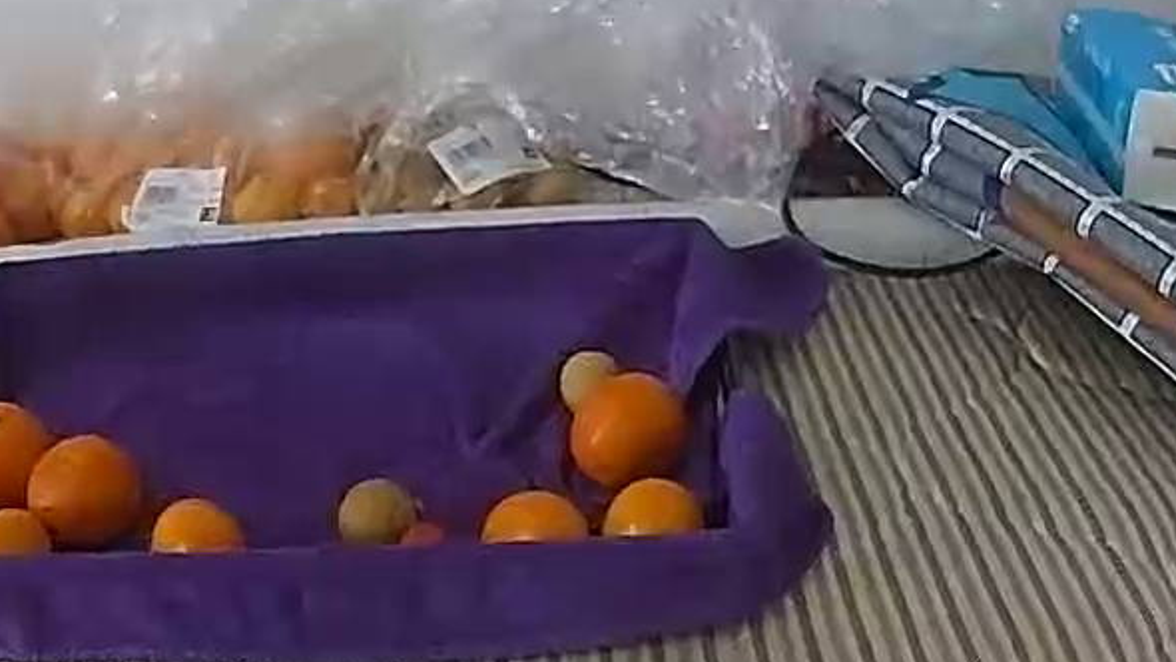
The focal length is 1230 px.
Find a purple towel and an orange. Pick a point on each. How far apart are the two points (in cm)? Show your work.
Purple towel: at (262, 371), depth: about 50.0 cm
Orange: at (626, 435), depth: about 40.8 cm
Gap in the image plane: about 15.1 cm
Depth gap = 50.0 - 40.8 = 9.2 cm
Straight-line distance = sqrt(gap in the image plane^2 + depth gap^2) = sqrt(15.1^2 + 9.2^2) = 17.7 cm
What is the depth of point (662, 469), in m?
0.414
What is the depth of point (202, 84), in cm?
62.7
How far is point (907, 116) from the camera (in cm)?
52.7
